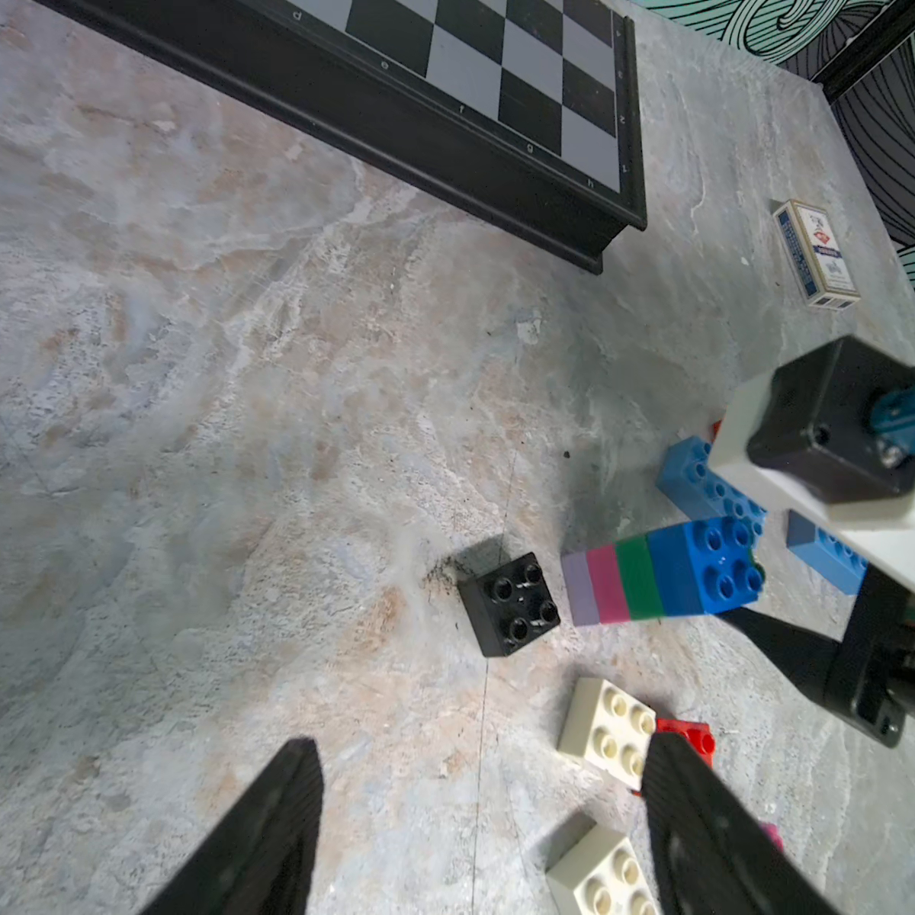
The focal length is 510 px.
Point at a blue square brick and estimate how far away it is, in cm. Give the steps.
Location: (706, 573)
Endpoints: (655, 579), (752, 556)
Apparent size = sqrt((752 - 655)^2 + (579 - 556)^2) = 100 px
Physical size ≈ 3.9 cm
Distance = focal length * physical size / apparent size = 510 * 3.9 / 100 = 19.9 cm
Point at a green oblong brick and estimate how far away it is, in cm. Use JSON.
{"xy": [635, 560], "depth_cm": 21.5}
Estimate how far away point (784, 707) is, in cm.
29.3
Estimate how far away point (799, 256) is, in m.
0.45
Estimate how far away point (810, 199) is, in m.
0.52
